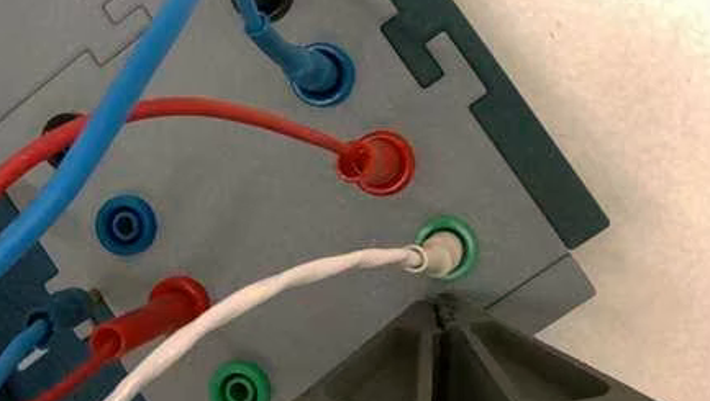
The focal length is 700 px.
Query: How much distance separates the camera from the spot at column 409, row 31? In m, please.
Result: around 0.15 metres
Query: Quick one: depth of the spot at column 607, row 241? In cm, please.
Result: around 22 centimetres
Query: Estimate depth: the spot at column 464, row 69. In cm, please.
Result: around 15 centimetres
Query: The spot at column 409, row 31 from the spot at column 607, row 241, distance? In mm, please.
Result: around 112 millimetres
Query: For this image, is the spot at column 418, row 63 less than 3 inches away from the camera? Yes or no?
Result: no
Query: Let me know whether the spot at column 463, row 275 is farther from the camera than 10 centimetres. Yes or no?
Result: yes
